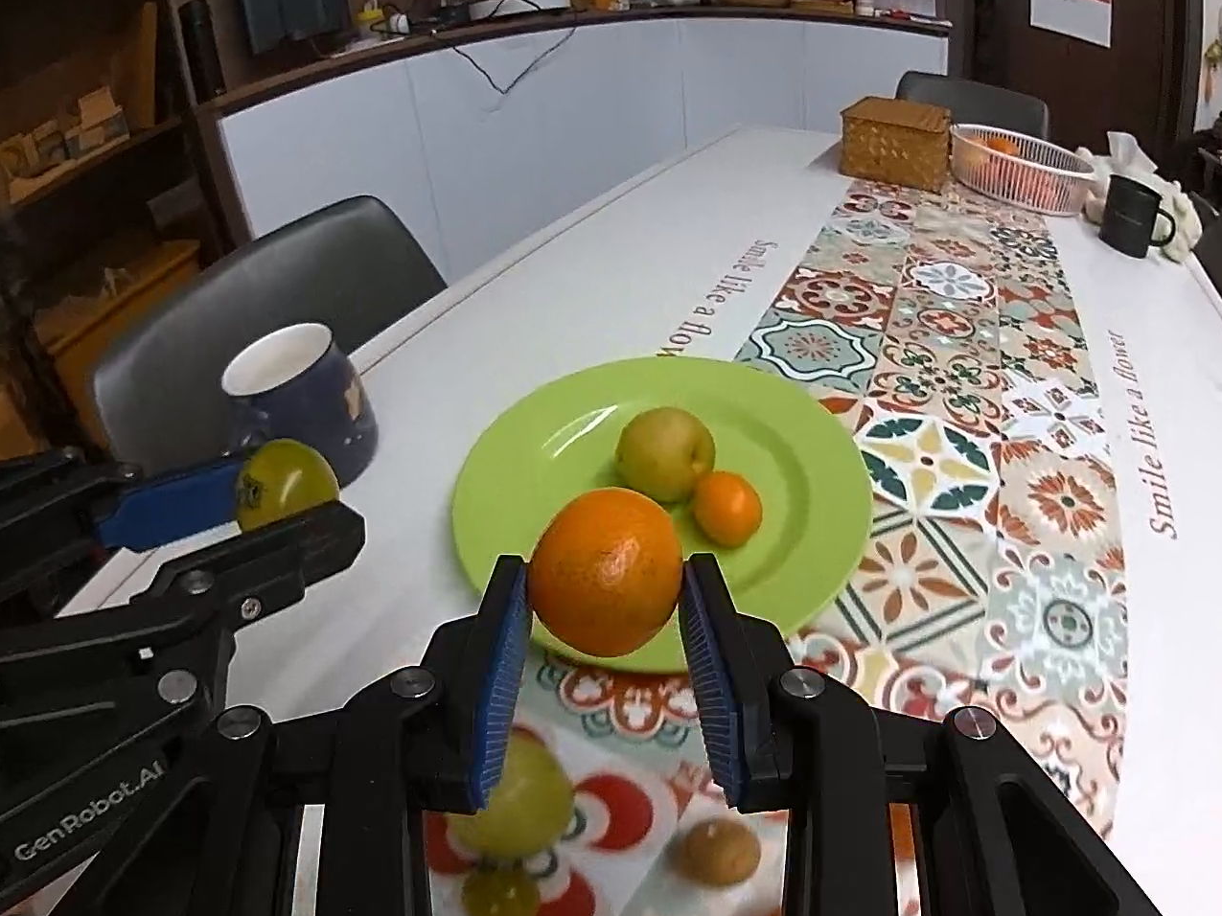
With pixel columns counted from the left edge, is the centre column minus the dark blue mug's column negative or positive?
positive
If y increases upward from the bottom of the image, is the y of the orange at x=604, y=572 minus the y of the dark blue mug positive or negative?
negative
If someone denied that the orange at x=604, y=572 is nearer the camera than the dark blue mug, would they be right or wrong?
wrong
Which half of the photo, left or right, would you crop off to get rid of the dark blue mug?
left
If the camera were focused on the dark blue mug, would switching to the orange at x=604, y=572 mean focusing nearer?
yes
